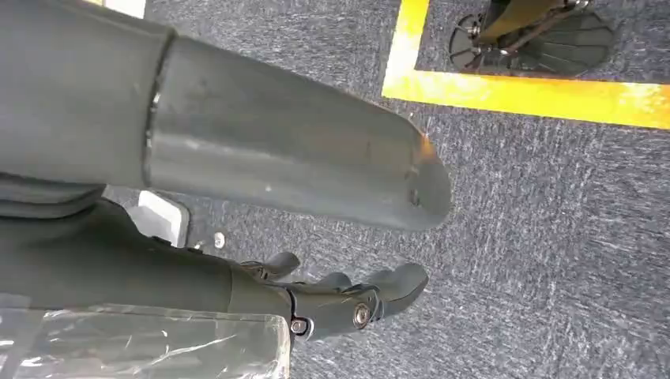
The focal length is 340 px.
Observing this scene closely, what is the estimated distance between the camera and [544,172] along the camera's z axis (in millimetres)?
505

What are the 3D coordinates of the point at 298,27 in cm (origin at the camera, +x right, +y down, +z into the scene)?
(-8.4, -37.0, 76.3)

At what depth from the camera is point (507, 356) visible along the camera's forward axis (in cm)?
53.6

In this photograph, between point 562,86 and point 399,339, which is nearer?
point 562,86

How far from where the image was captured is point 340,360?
70.9cm

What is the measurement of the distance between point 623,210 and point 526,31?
10.72 inches

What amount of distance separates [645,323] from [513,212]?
0.210m

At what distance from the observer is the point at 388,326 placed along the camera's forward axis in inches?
25.49

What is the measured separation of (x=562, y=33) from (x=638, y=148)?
0.611 feet

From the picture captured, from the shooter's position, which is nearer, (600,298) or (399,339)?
(600,298)

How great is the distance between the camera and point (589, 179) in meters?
0.475

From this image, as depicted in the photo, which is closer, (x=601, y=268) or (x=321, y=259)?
(x=601, y=268)

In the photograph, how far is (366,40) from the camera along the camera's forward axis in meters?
0.671

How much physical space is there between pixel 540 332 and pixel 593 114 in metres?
0.328

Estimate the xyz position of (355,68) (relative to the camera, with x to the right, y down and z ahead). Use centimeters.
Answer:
(3.9, -24.9, 68.7)

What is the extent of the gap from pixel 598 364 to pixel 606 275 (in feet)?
0.415

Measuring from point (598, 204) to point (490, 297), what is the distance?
20.7cm

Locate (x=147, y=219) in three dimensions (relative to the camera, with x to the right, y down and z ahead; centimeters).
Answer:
(-57.9, 8.6, 104.7)

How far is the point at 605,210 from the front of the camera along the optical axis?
0.466 metres

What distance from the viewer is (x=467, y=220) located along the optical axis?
1.861ft

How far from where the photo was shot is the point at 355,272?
685 millimetres
